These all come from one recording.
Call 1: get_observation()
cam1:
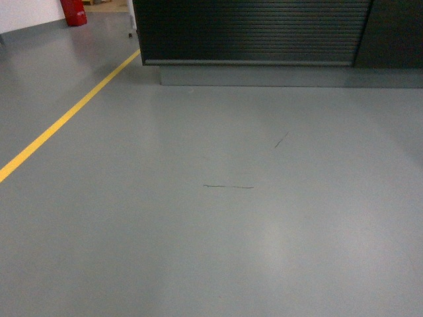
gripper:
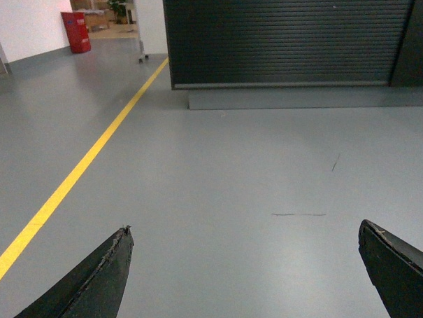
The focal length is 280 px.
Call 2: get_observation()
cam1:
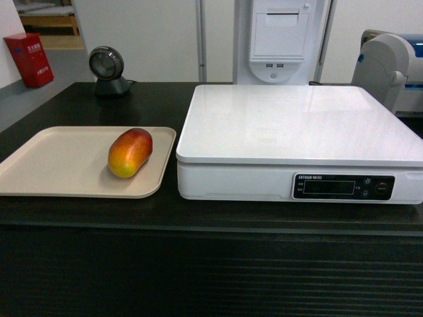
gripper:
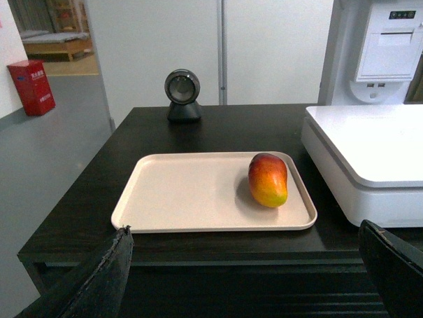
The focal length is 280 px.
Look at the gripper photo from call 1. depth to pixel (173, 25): 150 centimetres
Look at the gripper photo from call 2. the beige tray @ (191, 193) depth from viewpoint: 48 centimetres
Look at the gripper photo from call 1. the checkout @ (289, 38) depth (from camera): 150 centimetres
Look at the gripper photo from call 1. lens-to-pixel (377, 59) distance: 155 centimetres
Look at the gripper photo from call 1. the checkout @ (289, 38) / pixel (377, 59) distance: 52 centimetres
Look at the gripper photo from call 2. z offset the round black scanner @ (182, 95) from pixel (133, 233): 35 centimetres
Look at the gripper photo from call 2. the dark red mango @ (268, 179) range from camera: 42 centimetres
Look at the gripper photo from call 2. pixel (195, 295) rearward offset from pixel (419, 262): 31 centimetres
